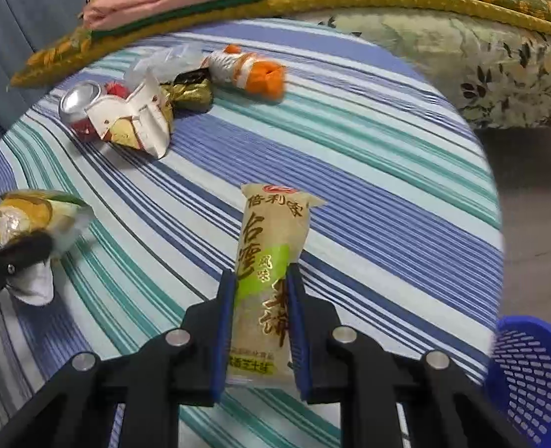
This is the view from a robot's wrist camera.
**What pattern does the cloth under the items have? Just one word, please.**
Striped

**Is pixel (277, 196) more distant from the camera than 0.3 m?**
No.

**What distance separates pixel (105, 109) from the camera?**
0.233 m.

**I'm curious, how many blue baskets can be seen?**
One

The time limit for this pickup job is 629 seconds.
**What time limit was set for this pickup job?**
629 seconds

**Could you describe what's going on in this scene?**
A dark two-fingered gripper is reaching toward a yellow and green packet with Chinese characters on a striped cloth. Other crumpled wrappers and a can-like item lie near the far left edge, and part of a blue basket shows at the lower right.

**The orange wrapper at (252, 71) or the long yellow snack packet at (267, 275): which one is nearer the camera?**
The long yellow snack packet.

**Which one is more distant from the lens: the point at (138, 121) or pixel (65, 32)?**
Pixel (65, 32).

